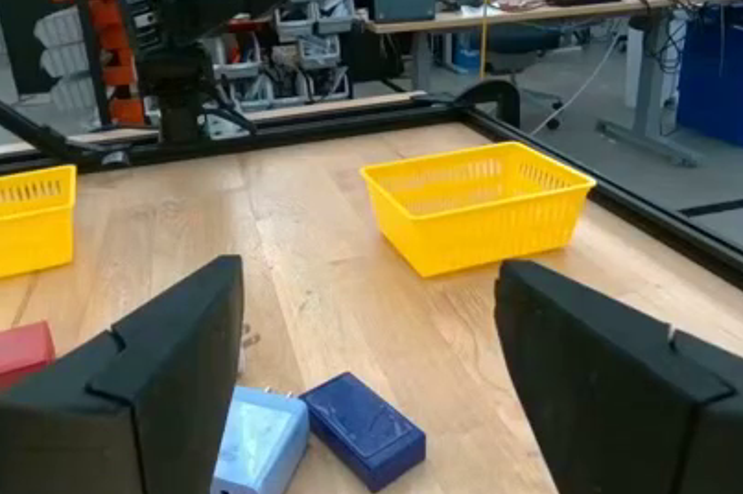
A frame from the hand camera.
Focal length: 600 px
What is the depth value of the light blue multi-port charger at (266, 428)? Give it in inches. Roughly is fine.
The light blue multi-port charger at (266, 428) sits about 11 in away.
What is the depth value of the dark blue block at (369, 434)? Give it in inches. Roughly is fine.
The dark blue block at (369, 434) sits about 11 in away.
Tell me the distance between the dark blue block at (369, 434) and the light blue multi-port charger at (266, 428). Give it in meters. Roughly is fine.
approx 0.05 m
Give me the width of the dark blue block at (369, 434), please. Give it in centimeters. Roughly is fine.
My estimate is 3 cm.
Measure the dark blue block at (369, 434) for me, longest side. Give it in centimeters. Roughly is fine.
Estimated 6 cm.
